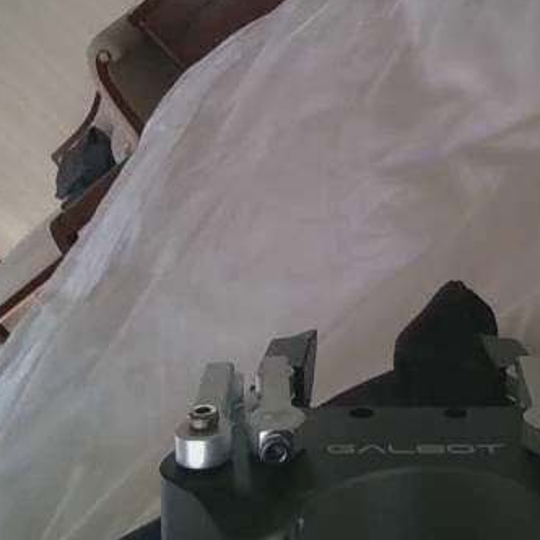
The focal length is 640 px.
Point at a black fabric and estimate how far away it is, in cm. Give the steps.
Location: (88, 160)
Edges: (55, 190), (109, 140)
Size in pixels = √((109 - 55)² + (190 - 140)²) = 74 px
Actual size ≈ 39.2 cm
Distance = focal length × actual size / size in pixels = 640 × 39.2 / 74 = 339.0 cm
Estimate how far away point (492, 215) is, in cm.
30.2
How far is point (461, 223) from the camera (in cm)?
31.3
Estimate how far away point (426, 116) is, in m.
0.41
